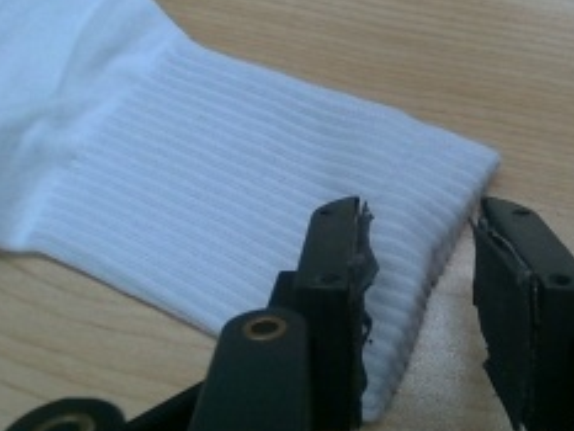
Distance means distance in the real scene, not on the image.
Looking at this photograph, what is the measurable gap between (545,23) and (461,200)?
0.077 m

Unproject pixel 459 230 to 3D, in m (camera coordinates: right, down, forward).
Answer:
(0.037, 0.003, 0.112)

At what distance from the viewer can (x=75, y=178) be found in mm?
160

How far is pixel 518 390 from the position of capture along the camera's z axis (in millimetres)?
75

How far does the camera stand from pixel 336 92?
0.502 feet

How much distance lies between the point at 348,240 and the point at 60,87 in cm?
12.7

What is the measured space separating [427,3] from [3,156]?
0.133 m

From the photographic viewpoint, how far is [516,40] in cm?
14.8

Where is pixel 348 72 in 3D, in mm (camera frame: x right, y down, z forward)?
(18, -42, 155)

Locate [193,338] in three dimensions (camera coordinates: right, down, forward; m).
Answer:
(-0.022, 0.030, 0.134)

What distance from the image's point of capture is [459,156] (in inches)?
5.08

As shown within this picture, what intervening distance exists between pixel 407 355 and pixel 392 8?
4.16 inches

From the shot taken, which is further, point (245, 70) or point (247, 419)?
point (245, 70)

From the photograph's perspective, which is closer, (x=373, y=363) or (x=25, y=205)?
(x=373, y=363)

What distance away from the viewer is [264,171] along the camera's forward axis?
148 mm

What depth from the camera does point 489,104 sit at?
0.464 ft

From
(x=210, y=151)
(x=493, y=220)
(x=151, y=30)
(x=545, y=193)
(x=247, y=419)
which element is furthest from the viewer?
(x=151, y=30)

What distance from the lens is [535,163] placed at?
0.132 m

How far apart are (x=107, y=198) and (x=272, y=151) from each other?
4.7 centimetres

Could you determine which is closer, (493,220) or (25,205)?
(493,220)

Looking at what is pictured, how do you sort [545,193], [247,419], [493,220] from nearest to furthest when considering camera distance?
[247,419] → [493,220] → [545,193]

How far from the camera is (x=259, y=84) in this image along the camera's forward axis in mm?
160

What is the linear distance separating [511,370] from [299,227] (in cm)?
7.1
